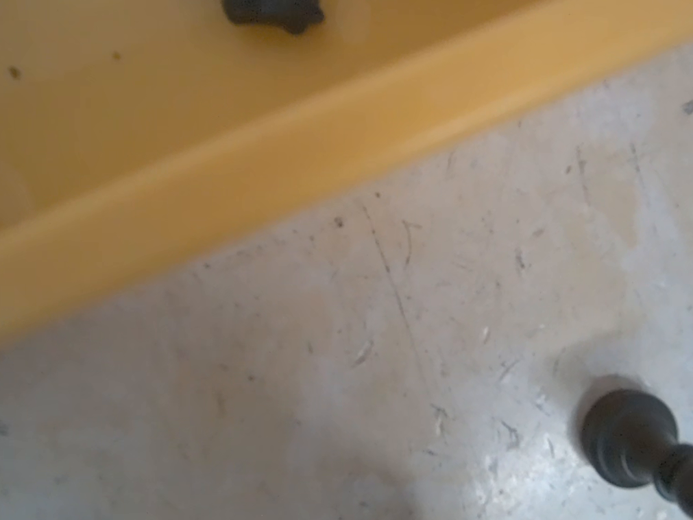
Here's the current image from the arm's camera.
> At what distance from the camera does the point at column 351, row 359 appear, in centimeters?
9.6 centimeters
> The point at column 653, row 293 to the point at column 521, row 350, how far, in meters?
0.032 meters
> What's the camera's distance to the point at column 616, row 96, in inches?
3.7 inches
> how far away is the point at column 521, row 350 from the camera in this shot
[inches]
3.8 inches
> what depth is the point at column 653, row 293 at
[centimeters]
9.5 centimeters
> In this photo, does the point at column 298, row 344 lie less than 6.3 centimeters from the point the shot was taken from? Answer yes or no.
no
